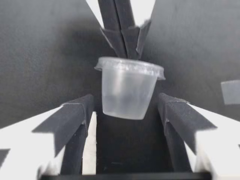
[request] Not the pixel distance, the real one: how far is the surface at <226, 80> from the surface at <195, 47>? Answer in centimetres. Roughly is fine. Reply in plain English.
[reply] Around 3 cm, point to point.
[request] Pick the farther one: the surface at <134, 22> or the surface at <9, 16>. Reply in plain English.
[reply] Farther: the surface at <9, 16>
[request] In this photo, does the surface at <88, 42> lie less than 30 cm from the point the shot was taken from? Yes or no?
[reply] yes
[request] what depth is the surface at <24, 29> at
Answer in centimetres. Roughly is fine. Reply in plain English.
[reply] Around 19 cm.
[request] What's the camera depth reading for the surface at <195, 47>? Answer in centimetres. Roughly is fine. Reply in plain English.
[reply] Roughly 18 cm.
